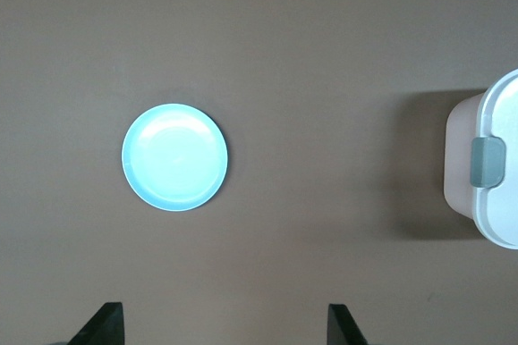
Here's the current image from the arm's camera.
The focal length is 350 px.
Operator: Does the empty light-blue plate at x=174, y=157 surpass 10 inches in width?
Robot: No.
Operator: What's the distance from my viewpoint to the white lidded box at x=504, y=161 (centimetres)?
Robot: 43.8
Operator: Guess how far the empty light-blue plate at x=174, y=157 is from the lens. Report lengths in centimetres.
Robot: 61.4
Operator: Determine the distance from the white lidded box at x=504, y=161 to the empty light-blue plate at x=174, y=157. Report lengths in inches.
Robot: 19.3
